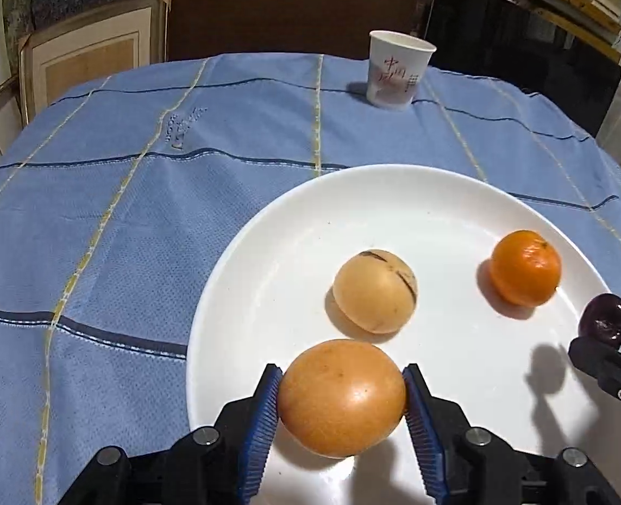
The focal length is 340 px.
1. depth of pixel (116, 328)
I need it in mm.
roughly 160 mm
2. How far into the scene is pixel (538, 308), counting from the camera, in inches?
roughly 7.1 in
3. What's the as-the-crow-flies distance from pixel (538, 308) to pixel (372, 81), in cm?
roughly 28.7 cm
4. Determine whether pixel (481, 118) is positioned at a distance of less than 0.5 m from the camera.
yes
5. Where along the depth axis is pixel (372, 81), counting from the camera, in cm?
roughly 33.6 cm
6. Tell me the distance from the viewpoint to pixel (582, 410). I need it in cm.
roughly 13.3 cm
